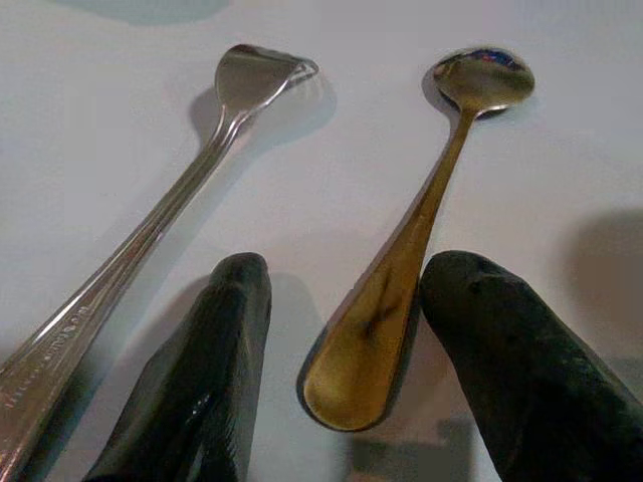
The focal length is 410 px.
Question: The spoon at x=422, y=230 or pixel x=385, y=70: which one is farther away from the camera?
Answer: Pixel x=385, y=70

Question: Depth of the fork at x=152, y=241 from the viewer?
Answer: 10.7 centimeters

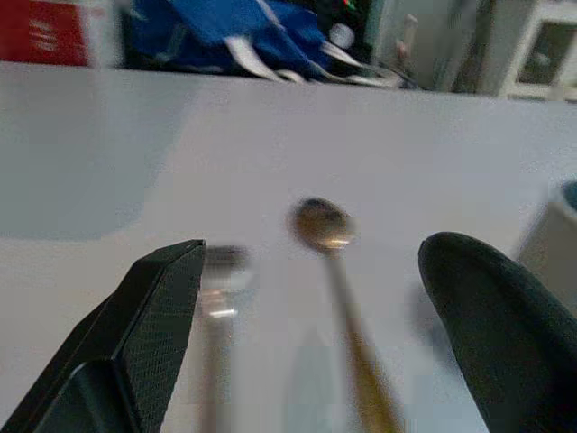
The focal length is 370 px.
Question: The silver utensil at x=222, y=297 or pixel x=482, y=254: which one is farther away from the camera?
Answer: The silver utensil at x=222, y=297

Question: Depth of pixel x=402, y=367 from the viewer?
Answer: 18.8 centimeters

